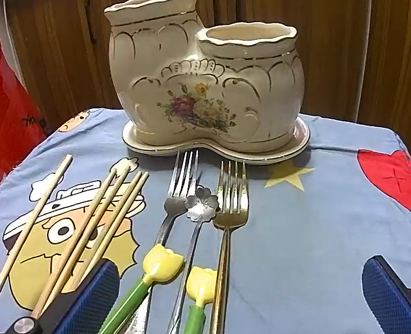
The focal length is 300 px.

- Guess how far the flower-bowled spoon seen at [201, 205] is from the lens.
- ~23.7 centimetres
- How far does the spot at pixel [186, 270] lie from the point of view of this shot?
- ~19.2 centimetres
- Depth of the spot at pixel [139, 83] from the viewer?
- ~23.7 centimetres
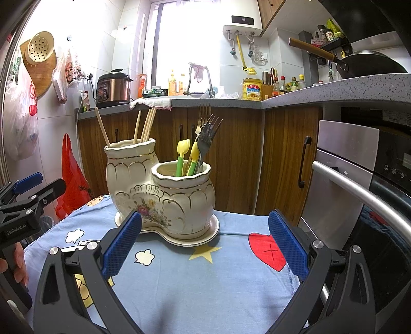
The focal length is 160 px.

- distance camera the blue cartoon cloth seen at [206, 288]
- ~15.0 centimetres
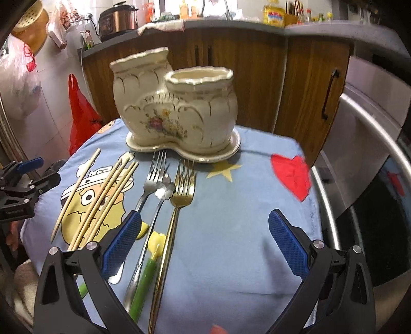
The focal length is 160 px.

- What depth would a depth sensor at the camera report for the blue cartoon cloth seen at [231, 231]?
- ~15.1 centimetres
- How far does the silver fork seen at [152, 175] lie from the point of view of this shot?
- ~21.2 centimetres
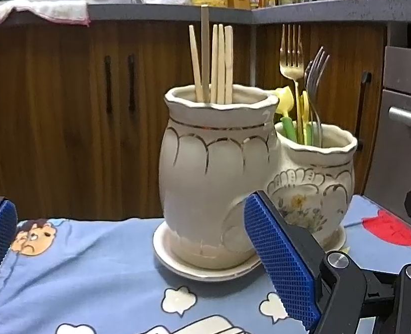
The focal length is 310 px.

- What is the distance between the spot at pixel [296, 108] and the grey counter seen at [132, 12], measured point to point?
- ~57.5 centimetres
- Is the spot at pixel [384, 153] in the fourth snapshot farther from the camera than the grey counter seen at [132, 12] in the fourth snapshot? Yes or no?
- no
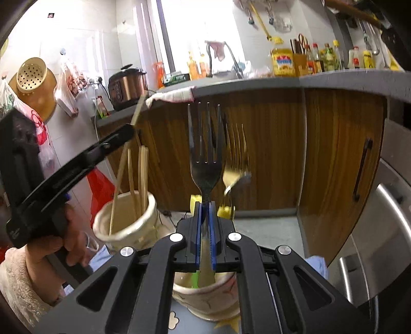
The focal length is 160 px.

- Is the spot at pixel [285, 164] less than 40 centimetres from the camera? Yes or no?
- no
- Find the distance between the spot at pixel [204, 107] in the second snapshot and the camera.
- ~76.0 centimetres
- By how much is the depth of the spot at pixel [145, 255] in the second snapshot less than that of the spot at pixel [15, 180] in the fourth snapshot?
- 55.5 centimetres
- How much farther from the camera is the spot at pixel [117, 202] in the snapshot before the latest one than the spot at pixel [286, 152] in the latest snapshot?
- 23.1 centimetres
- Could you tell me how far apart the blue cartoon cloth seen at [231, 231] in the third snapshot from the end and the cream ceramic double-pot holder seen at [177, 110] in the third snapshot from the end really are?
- ~13.9 centimetres
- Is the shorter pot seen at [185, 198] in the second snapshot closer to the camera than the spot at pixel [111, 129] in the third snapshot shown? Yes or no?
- yes
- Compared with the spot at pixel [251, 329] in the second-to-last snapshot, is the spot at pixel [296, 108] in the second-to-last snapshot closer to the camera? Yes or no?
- no
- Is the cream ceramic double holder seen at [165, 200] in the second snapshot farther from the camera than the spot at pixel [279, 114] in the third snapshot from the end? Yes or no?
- no
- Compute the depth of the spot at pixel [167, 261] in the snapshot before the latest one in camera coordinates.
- ~24.3 centimetres
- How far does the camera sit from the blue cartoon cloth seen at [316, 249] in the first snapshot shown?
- ~19.1 centimetres
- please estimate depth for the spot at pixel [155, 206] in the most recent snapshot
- ~15.6 centimetres
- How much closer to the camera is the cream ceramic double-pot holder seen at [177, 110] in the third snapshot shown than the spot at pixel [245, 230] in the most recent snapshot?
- 70.5 centimetres
